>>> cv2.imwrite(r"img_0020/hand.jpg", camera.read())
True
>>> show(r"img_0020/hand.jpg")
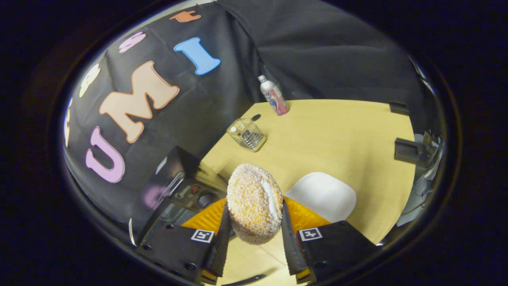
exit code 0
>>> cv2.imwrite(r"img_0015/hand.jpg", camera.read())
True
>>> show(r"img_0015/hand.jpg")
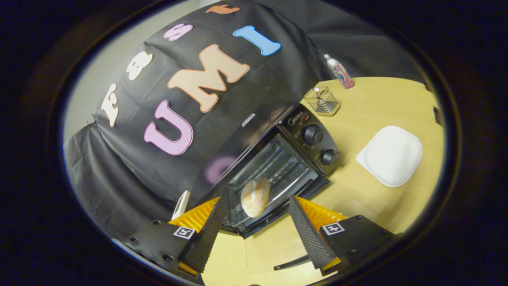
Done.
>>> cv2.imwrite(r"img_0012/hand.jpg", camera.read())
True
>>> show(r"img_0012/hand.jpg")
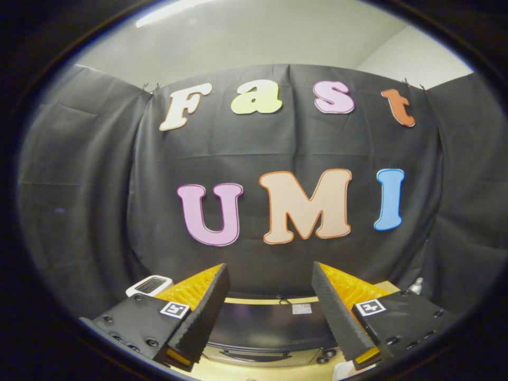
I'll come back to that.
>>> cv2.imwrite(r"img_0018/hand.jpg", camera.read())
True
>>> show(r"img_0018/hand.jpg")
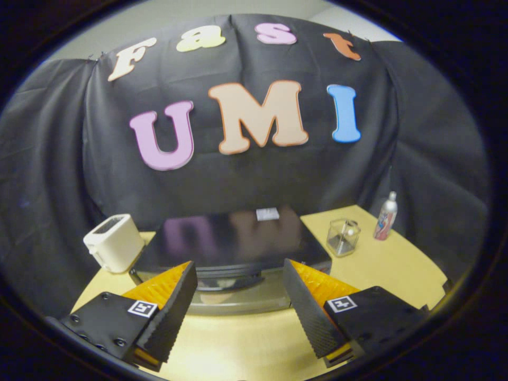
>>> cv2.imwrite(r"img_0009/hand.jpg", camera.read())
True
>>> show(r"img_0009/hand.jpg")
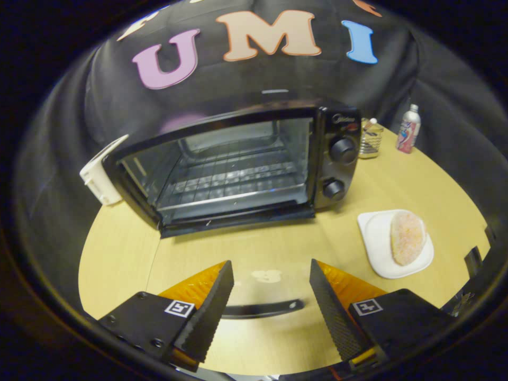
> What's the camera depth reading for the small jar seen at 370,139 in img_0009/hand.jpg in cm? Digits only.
35.9
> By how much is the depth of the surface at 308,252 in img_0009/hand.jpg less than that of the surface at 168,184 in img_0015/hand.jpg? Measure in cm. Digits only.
46.4
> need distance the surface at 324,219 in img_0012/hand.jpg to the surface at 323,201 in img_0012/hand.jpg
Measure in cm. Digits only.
7.8
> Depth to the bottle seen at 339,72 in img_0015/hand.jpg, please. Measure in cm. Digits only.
36.3
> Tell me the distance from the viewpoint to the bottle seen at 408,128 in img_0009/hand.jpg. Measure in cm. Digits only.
35.4
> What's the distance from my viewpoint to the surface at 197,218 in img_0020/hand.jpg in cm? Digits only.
8.3
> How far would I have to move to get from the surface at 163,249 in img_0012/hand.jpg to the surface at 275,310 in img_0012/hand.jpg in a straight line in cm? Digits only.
60.8
